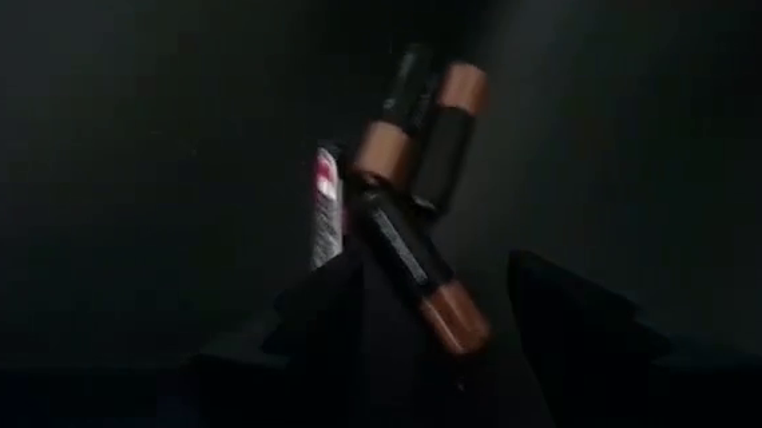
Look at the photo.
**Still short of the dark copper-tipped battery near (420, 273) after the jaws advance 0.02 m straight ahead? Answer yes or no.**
No.

